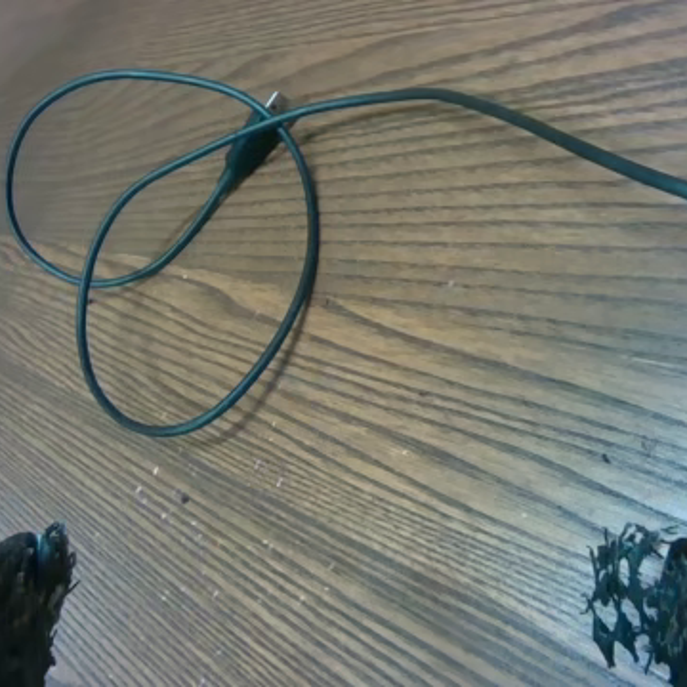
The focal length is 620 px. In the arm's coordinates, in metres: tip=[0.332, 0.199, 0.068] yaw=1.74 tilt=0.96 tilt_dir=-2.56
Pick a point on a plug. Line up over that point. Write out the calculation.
Plug: pixel (254, 145)
Spot straight below the gripper: (522, 589)
Gap right in the image ≈ -0.102 m
Gap up in the image ≈ 0.184 m
Image right, in the arm's axes = (cos(yaw), sin(yaw)) = (cos(1.74), sin(1.74)) = (-0.168, 0.986)
Image up, in the arm's axes = (-sin(yaw), cos(yaw)) = (-0.986, -0.168)
Move = gap right * image right + gap up * image up = -0.102 * (-0.168, 0.986) + 0.184 * (-0.986, -0.168) = (-0.164, -0.131) m
Target = tip + move = (0.332, 0.199) + (-0.164, -0.131) = (0.168, 0.068) m
Length of the move = sqrt((-0.164)^2 + (-0.131)^2) = 0.210 m
Lined up to begin with (within 0.02 m)? 0.210 >= 0.02, so no
